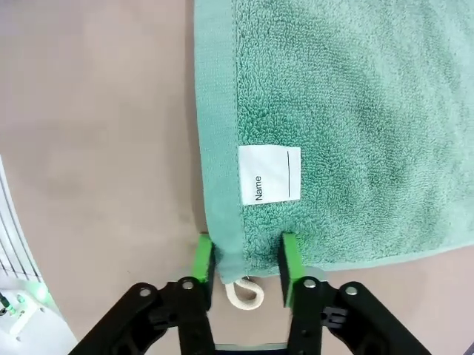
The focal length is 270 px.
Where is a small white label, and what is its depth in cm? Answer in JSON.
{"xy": [270, 168], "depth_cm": 13.7}
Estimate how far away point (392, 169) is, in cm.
14.1
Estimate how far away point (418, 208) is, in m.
0.153
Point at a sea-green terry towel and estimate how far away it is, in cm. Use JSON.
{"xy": [361, 83], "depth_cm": 12.3}
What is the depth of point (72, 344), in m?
0.355
